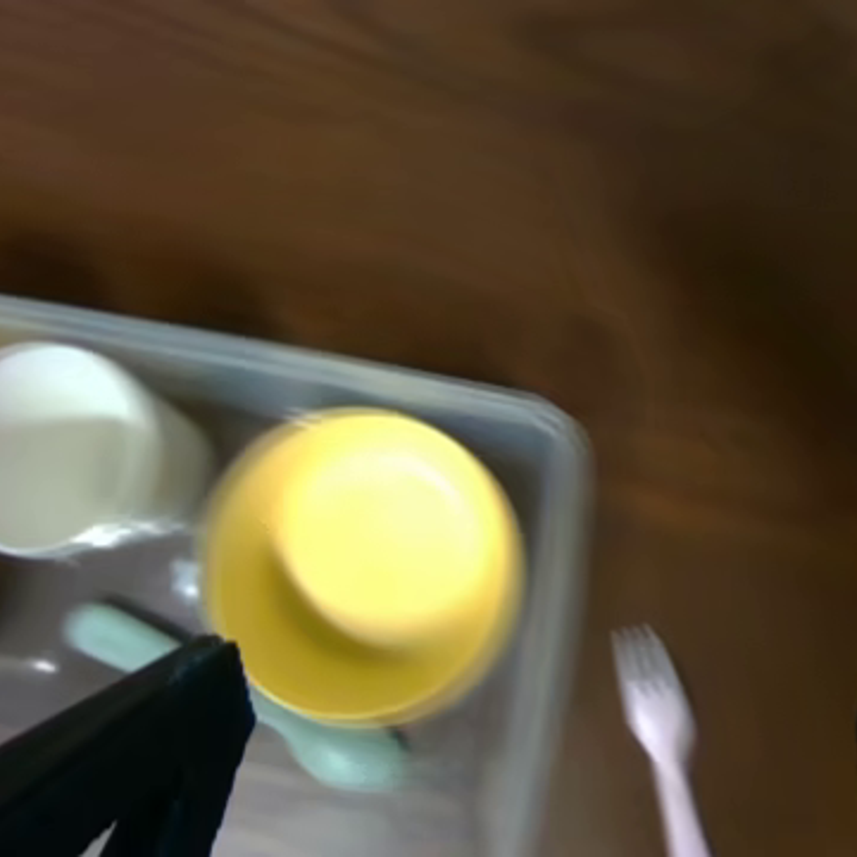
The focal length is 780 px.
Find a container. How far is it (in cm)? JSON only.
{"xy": [246, 384], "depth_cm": 30.3}
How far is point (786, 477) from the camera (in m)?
0.38
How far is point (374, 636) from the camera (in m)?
0.33
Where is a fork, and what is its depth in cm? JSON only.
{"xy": [658, 712], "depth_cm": 35.2}
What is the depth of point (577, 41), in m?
0.41
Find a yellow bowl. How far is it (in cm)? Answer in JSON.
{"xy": [336, 534], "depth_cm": 33.4}
